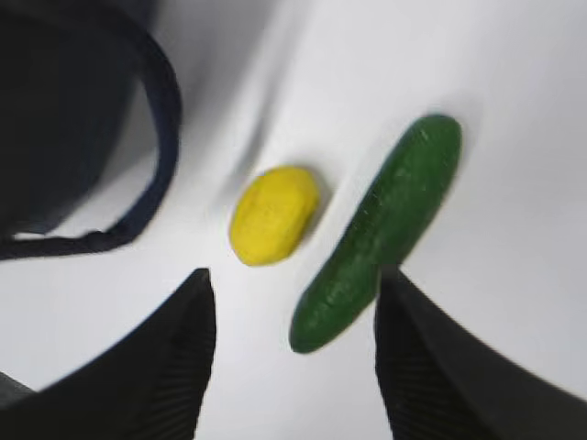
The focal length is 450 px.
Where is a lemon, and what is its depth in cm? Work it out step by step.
Location: (273, 215)
Opposite edges: (245, 263), (300, 167)
Size in pixels = sqrt((300 - 245)^2 + (263 - 167)^2) = 111 px
True size ≈ 6.8 cm
Distance from the camera = focal length * true size / size in pixels = 450 * 6.8 / 111 = 27.6 cm
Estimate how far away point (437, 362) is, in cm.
7.5
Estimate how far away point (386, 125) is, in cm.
27.8
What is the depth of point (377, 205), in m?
0.254
